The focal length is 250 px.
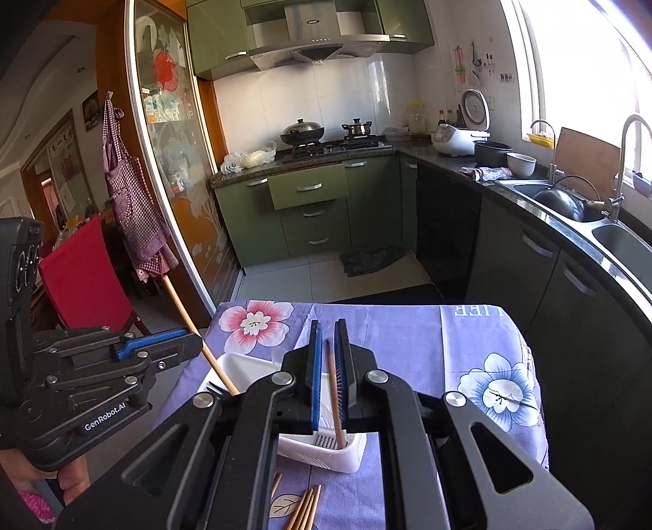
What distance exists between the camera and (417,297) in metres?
1.472

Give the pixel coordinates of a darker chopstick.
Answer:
(334, 391)

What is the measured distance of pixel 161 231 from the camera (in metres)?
1.058

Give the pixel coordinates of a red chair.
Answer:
(86, 277)

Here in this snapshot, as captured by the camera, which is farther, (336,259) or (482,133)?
(336,259)

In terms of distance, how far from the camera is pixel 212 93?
155.4cm

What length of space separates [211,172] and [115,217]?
855 millimetres

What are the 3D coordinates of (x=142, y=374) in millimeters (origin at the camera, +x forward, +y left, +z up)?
(100, 97, -57)

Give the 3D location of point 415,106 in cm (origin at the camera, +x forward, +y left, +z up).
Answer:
(173.6, -79.8, 141.3)

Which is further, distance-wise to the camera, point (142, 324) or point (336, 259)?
point (336, 259)

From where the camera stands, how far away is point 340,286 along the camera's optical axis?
170.9 centimetres

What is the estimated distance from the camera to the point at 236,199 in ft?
5.239

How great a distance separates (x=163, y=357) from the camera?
12.6 centimetres

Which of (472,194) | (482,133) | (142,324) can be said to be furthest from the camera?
(142,324)

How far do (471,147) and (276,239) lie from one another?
1.431 m

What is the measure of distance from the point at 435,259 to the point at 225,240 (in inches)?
56.82

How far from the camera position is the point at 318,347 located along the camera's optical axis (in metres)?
0.103

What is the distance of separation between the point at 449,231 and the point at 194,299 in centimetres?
143.9

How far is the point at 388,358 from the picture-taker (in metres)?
0.370
